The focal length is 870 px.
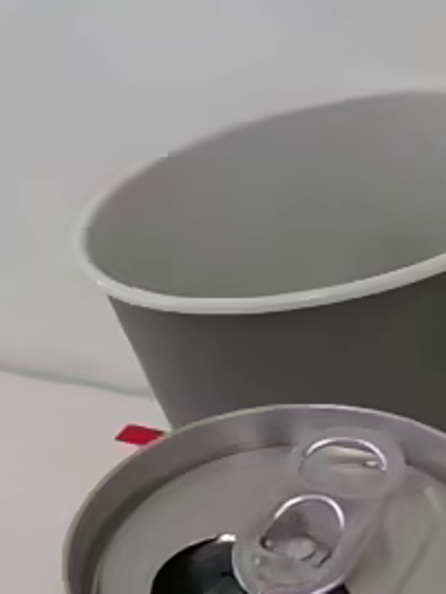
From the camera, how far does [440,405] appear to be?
297 mm

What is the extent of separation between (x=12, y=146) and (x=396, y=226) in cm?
29.1

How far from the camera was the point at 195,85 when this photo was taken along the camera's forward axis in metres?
0.50

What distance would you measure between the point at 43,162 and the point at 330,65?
0.24 meters

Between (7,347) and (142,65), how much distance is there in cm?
31.9

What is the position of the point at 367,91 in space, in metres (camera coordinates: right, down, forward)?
(0.074, -0.105, 0.440)

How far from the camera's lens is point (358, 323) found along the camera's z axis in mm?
269

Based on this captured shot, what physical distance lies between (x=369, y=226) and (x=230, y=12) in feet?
0.44

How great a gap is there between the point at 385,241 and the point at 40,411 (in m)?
0.35

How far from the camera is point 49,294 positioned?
2.219 ft

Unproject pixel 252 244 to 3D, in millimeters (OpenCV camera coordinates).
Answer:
(16, -27, 446)

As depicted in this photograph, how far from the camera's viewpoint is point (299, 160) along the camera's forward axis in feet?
1.46

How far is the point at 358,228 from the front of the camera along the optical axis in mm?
451

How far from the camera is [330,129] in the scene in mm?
438

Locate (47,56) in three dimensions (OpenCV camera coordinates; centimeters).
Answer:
(-10.7, -14.8, 54.7)

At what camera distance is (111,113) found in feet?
1.79

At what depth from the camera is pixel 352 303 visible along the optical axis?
0.866 feet

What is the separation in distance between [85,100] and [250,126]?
0.15 meters
